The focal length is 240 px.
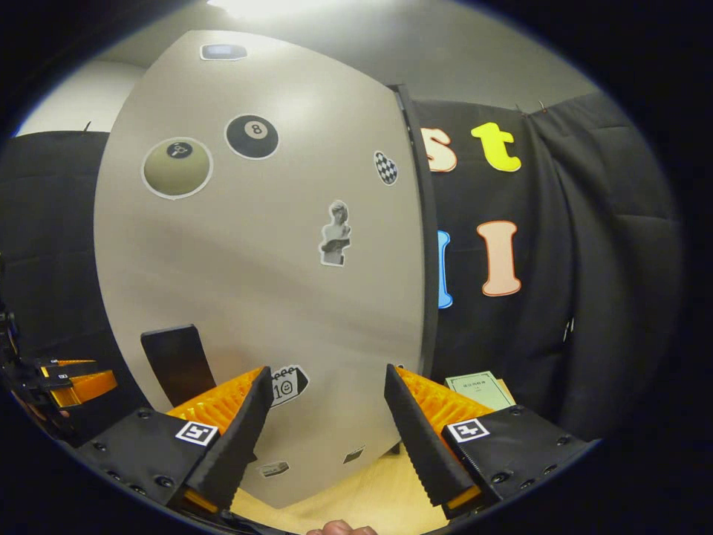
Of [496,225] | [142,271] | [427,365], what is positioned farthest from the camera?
[496,225]

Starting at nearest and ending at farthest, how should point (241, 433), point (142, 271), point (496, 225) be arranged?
point (241, 433) → point (142, 271) → point (496, 225)

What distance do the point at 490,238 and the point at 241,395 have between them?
0.909 m

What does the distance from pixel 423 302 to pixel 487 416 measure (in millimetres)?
281

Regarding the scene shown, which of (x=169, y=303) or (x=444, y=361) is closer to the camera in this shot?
(x=169, y=303)

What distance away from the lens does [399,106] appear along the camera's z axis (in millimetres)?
307

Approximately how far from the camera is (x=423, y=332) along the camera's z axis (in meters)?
0.350

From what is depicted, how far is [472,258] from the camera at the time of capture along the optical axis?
2.606 feet

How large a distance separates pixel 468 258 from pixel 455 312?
0.223 meters

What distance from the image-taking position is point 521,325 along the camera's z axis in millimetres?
763

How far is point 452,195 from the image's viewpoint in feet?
2.603

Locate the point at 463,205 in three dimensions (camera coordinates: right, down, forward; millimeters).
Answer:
(398, -257, 791)

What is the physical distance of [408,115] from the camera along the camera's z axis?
30.5 cm

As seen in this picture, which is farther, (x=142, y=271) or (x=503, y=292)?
(x=503, y=292)

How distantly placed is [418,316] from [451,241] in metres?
0.558

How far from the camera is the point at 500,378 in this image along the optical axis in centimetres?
78.9

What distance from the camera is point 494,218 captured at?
2.551 ft

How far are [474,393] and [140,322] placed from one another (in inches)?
31.27

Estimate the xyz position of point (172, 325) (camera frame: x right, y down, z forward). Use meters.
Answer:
(-0.106, 0.039, 0.104)

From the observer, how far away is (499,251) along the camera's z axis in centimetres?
77.9

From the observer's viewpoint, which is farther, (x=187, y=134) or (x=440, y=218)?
(x=440, y=218)

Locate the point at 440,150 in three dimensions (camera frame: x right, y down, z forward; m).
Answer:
(0.343, -0.513, 0.787)

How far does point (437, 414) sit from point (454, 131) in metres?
1.072
